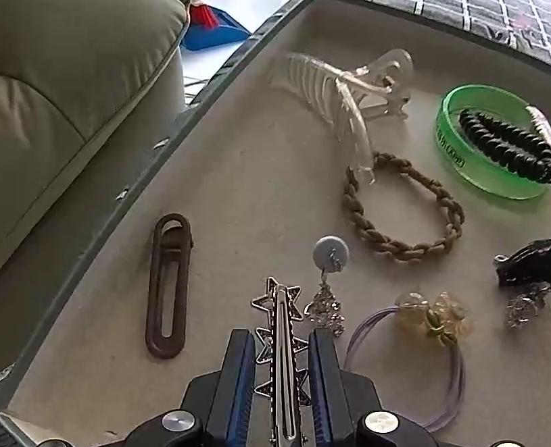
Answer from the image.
the point at [445, 347] further than 31 cm from cam
Write 1 for yes and 0 for no. Answer: 0
the point at [216, 327] further than 34 cm from cam
Write 1 for yes and 0 for no. Answer: 0
the point at [255, 239] further than 10 cm from cam
Write 1 for yes and 0 for no. Answer: 1
the point at [317, 283] further than 8.1 cm from cam
Write 1 for yes and 0 for no. Answer: 1
